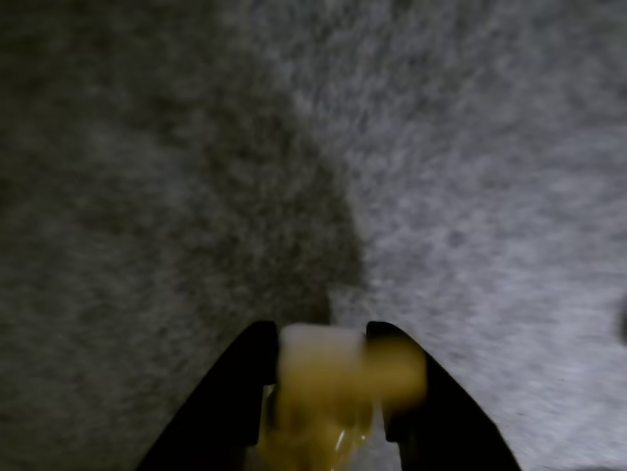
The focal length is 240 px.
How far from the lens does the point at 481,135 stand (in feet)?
0.296

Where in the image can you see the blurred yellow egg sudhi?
[319, 413]
